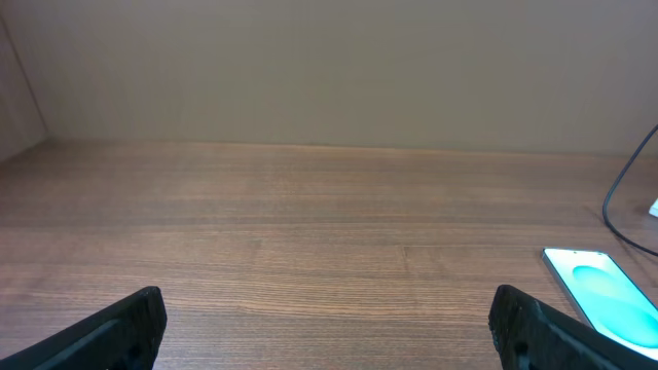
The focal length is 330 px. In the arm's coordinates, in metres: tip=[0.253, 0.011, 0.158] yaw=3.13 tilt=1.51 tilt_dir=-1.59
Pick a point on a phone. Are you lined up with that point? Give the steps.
Phone: at (613, 306)
Going straight down, the gripper lands: below the image
Gap right in the image ≈ 0.274 m
Gap up in the image ≈ 0.147 m
Image right, in the arm's axes = (cos(yaw), sin(yaw)) = (cos(3.13), sin(3.13)) = (-1.000, 0.012)
Image up, in the arm's axes = (-sin(yaw), cos(yaw)) = (-0.012, -1.000)
Move = gap right × image right + gap up × image up = 0.274 × (-1.000, 0.012) + 0.147 × (-0.012, -1.000) = (-0.276, -0.144) m
Goal = tip + move = (0.253, 0.011) + (-0.276, -0.144) = (-0.023, -0.133) m
Distance to move = √((-0.276)² + (-0.144)²) = 0.311 m
Lined up (within 0.02 m)? 0.311 ≥ 0.02, so no
